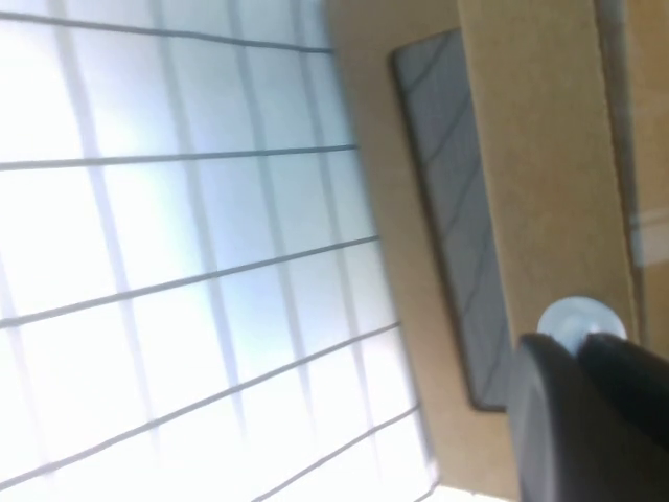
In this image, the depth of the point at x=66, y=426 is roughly 213 millimetres.
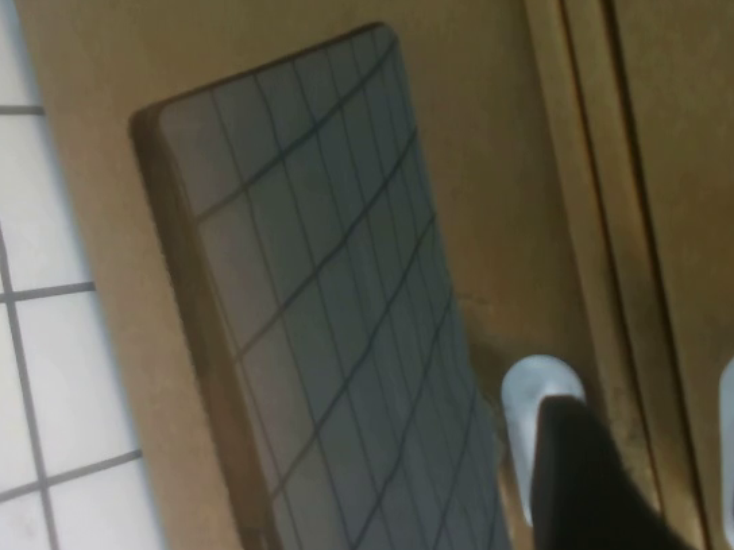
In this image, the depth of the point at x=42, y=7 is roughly 213 millimetres.
